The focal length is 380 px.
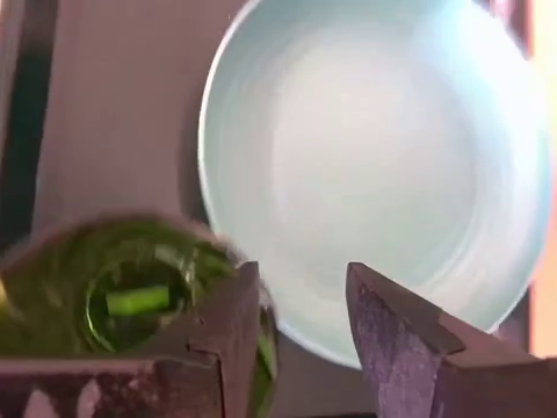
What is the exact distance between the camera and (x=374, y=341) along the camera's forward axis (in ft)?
0.272

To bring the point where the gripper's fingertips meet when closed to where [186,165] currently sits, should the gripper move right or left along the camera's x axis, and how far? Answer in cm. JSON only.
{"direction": "left", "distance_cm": 6.6}

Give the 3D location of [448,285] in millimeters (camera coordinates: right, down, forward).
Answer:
(121, 54, 268)

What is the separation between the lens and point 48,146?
0.702 feet

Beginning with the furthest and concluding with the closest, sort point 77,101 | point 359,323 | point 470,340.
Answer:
point 77,101
point 359,323
point 470,340

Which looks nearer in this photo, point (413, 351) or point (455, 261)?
point (413, 351)

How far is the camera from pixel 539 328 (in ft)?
1.036

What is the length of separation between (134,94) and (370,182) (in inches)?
6.76

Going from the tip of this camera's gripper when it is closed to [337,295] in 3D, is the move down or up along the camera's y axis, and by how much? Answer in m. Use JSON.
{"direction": "down", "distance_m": 0.038}

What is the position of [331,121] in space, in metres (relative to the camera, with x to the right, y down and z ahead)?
(0.038, -0.063, 0.273)

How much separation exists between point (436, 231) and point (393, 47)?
5.63 inches

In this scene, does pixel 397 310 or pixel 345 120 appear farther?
pixel 345 120

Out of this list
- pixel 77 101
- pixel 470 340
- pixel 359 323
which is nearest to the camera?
pixel 470 340

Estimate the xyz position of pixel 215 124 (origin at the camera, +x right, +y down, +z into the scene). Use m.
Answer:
(-0.039, -0.052, 0.232)

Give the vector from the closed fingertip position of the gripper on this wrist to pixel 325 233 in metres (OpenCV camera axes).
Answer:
(0.025, -0.003, 0.154)

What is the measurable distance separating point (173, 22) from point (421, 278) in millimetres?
245

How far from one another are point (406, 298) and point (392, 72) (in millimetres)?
248

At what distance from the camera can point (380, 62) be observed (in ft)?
0.933

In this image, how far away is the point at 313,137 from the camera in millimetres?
267

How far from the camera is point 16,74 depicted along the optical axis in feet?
0.703

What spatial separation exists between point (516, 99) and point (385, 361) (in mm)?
287

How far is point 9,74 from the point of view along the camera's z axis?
21.4 cm

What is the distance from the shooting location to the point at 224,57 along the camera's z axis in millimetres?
230

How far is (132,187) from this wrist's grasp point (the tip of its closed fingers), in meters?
0.154

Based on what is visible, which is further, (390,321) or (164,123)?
(164,123)

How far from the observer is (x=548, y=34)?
37.6 centimetres

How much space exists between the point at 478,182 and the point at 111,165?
263 millimetres
